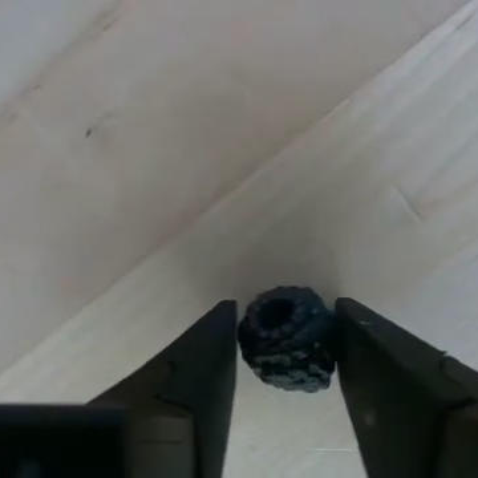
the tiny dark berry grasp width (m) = 0.021
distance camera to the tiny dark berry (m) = 0.092
